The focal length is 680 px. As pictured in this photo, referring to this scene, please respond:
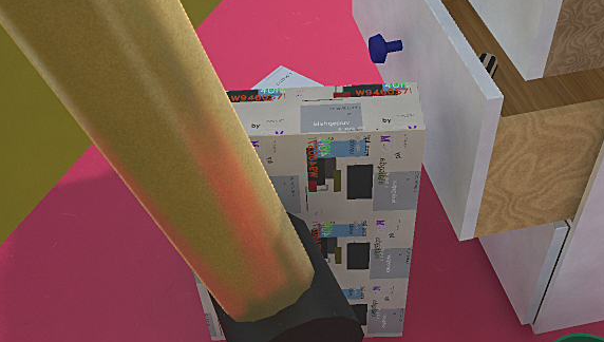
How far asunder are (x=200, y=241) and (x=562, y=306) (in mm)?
438

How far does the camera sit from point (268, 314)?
45.9cm

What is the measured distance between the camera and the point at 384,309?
0.676 m

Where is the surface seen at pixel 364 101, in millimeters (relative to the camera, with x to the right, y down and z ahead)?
(48, -53, 526)

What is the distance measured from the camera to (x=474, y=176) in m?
0.523

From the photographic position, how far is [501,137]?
50.1cm

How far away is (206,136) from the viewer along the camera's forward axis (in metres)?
0.337

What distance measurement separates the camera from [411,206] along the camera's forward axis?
56.4 cm

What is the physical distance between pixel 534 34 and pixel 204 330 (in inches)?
18.21

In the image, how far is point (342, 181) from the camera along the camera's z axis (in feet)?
1.777

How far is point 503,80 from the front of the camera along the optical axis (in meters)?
0.720

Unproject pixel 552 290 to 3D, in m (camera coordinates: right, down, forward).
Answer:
(0.236, 0.113, 0.652)

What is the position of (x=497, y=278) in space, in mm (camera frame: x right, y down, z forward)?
(215, 118, 759)

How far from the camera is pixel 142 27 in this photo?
0.283 meters
